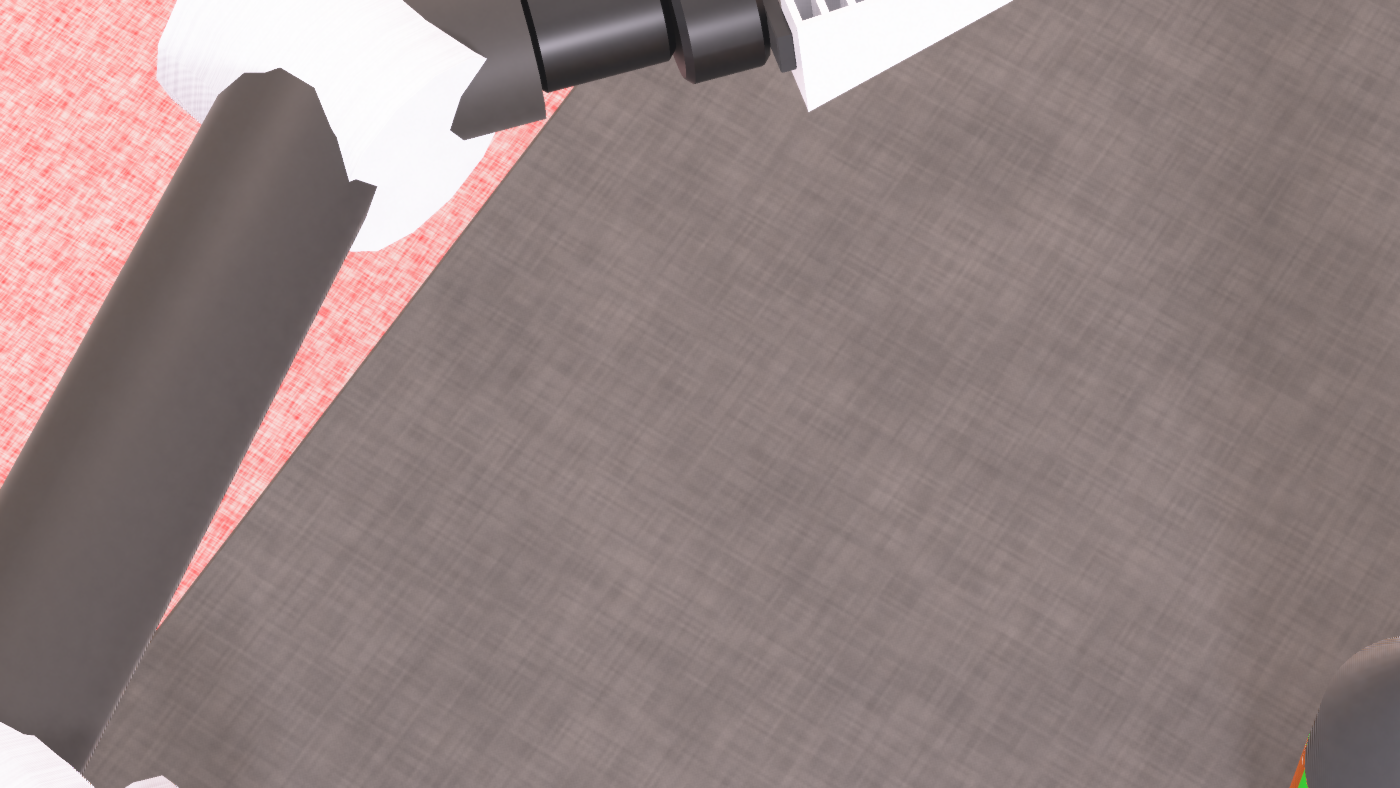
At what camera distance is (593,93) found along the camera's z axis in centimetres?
171.5

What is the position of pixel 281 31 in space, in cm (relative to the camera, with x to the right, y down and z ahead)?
(-14.5, -12.6, 133.4)

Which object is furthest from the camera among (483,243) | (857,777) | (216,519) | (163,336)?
(216,519)

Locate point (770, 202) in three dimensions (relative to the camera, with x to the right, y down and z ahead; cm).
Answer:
(3.1, -8.4, 168.9)

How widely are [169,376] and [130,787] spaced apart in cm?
22.1

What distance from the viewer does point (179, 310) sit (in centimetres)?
126.9

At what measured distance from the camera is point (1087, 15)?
173.4 centimetres

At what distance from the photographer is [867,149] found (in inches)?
66.99

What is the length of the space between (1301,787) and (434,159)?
0.392m

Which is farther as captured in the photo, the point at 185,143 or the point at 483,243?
the point at 185,143

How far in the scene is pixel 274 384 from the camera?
4.236 feet

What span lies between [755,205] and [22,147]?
1.002 m

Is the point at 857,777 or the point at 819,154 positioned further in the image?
the point at 819,154

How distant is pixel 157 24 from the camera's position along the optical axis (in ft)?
8.567

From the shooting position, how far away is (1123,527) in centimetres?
161.5

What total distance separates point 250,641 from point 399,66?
0.352 m

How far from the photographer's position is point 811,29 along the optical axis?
1.335 meters

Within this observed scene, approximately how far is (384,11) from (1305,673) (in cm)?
50.1

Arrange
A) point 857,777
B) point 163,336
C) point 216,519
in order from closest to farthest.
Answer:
point 163,336 → point 857,777 → point 216,519

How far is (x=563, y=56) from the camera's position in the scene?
136.0cm

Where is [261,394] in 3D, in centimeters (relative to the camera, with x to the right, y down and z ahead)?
(-14.7, 0.0, 128.3)

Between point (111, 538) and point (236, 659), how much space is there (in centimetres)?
37.1

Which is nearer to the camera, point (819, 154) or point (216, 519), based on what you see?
point (819, 154)
